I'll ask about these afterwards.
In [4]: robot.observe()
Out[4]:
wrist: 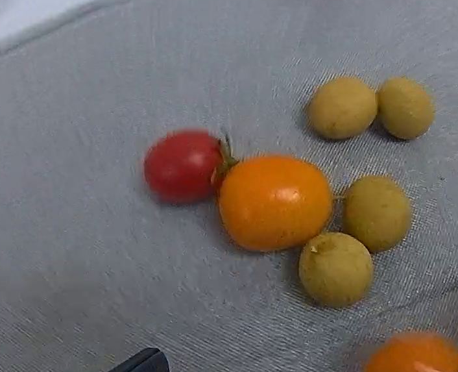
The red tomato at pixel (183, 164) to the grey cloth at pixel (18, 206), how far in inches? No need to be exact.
3
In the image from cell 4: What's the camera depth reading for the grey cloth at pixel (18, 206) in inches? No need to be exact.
7
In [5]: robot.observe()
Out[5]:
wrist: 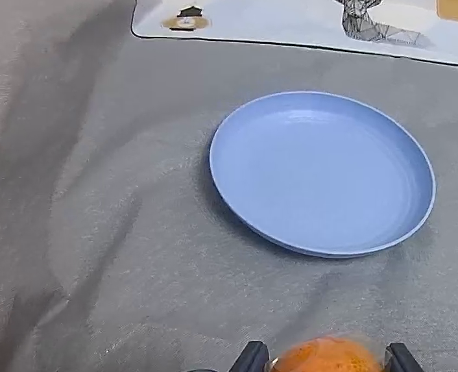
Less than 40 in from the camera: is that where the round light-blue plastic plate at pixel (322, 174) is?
yes
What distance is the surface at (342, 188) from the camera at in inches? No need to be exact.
16
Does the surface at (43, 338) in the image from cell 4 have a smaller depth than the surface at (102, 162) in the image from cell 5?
yes
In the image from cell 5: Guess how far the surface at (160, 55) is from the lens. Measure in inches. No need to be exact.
22
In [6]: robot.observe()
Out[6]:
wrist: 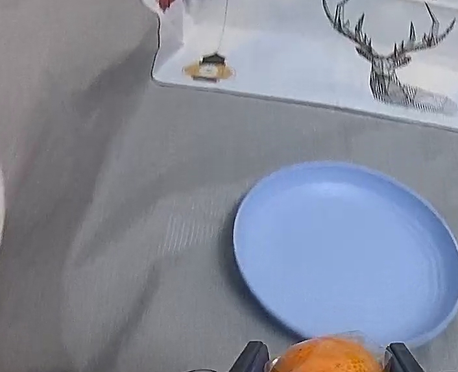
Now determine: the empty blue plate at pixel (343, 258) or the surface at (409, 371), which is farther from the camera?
empty blue plate at pixel (343, 258)
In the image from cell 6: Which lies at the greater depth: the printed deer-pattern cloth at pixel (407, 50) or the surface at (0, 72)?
printed deer-pattern cloth at pixel (407, 50)
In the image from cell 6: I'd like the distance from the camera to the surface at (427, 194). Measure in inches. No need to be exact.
18
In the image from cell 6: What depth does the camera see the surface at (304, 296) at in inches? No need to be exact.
14
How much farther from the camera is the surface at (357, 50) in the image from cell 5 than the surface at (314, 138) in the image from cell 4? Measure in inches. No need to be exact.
15
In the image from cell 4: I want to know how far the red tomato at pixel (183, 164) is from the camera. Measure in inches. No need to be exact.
7
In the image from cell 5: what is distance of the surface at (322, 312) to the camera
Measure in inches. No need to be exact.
13
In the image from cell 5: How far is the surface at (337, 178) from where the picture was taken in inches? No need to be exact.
17
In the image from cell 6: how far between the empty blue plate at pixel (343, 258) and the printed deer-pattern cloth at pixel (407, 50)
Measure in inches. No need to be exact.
15
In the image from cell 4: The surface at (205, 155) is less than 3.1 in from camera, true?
no
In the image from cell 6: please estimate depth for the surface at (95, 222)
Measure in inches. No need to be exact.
15
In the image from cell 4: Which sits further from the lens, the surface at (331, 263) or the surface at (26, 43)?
surface at (26, 43)
